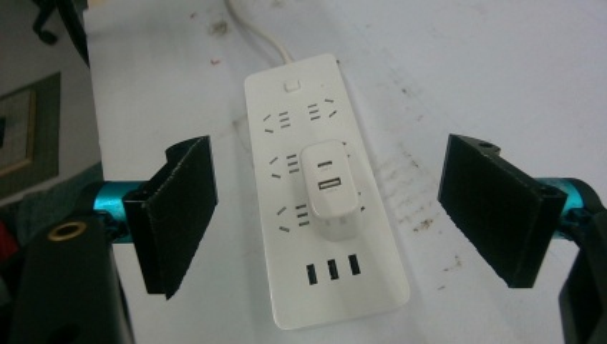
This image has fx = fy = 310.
**Looking at the white power strip near (335, 273), how wide is it?
1) 148 millimeters
2) 48 millimeters
3) 261 millimeters
4) 84 millimeters**
4)

**Report the depth value at the white power strip near (335, 273).
1) 126 millimeters
2) 80 millimeters
3) 198 millimeters
4) 311 millimeters**
3)

